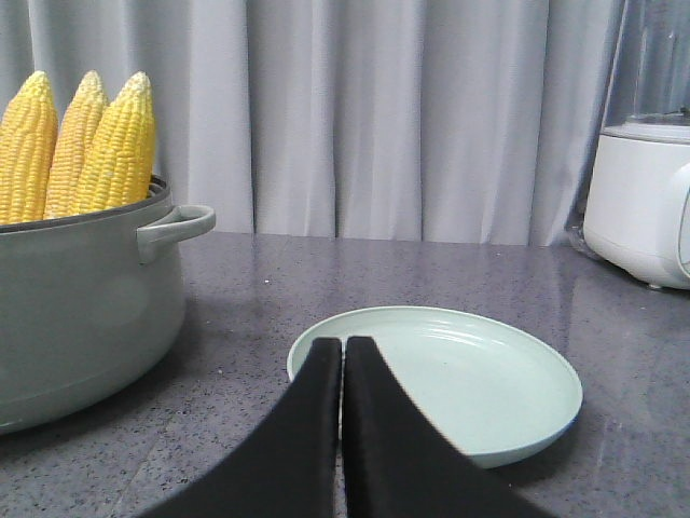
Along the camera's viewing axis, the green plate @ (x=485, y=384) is 38.9 cm out.
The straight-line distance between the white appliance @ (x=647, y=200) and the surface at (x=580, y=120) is 19.4 cm.
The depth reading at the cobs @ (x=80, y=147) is 43.2 cm.
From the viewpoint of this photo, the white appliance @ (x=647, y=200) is 58.7 cm away.
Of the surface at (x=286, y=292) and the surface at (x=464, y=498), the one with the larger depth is the surface at (x=286, y=292).
